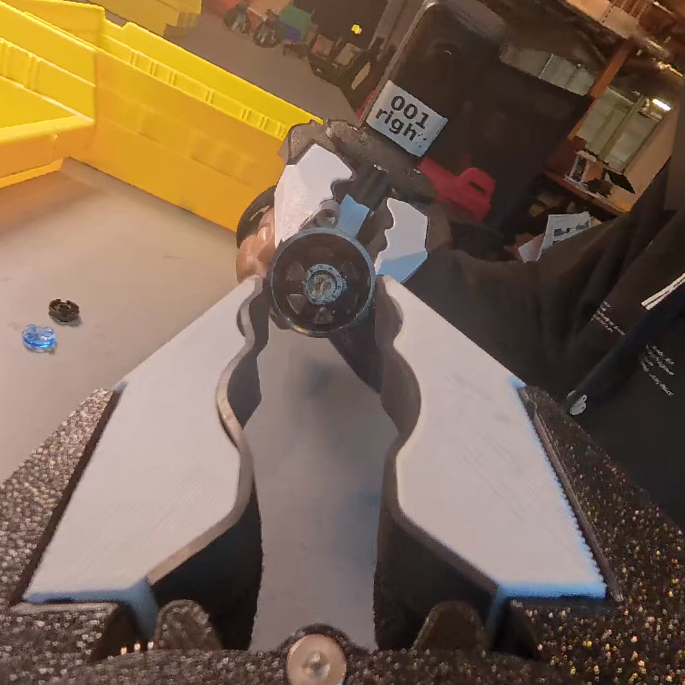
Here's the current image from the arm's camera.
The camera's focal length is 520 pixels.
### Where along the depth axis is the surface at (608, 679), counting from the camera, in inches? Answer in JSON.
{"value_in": 2}

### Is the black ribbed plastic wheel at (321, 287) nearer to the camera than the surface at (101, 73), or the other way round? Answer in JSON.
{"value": "black ribbed plastic wheel at (321, 287)"}

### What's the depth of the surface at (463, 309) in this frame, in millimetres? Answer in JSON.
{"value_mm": 431}

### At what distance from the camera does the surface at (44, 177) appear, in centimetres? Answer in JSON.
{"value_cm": 42}

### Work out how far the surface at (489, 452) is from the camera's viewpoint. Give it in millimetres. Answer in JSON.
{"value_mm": 83}

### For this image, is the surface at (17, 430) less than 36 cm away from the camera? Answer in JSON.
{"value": true}

